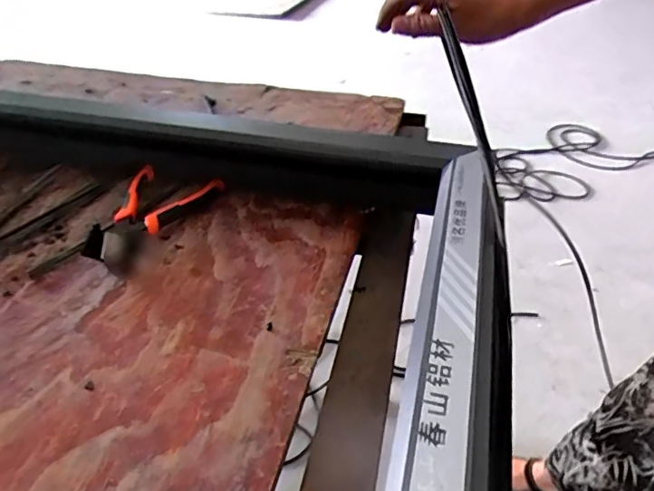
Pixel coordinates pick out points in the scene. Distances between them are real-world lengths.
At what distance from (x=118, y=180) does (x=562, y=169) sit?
6.058 feet

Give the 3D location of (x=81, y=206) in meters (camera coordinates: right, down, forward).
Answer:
(-0.268, -0.043, 0.559)

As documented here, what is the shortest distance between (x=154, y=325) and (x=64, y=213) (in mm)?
205

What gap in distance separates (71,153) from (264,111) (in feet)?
0.932

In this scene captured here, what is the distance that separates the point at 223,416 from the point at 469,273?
201mm

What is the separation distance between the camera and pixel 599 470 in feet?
2.498

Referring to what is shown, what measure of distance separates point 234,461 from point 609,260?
5.480ft

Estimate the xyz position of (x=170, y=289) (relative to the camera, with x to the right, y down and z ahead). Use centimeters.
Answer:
(-14.2, 4.0, 46.5)

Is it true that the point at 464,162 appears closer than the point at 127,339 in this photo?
No

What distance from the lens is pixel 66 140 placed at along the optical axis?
0.586 metres

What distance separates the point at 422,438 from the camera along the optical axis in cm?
26.3

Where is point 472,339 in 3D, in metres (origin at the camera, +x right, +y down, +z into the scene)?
(0.089, 0.057, 0.313)

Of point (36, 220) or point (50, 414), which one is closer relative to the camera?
point (50, 414)

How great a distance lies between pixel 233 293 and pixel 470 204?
0.220 m

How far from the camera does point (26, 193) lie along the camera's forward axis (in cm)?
58.3

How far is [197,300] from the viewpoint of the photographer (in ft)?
1.488

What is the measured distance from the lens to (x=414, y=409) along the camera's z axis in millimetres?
276

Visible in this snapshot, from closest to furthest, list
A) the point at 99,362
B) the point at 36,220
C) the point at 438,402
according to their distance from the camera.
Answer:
the point at 438,402, the point at 99,362, the point at 36,220

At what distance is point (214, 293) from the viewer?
0.461 m

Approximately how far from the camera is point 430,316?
32.9 cm

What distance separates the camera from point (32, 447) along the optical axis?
1.131 ft

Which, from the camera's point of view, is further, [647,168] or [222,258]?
[647,168]

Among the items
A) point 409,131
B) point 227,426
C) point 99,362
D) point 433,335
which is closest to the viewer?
point 433,335
